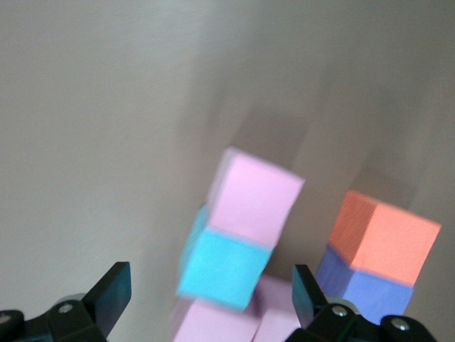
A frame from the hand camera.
| the light blue block at (223, 267) lateral offset | 0.5cm right |
| end effector to the light blue block at (223, 267) axial | 5.7cm |
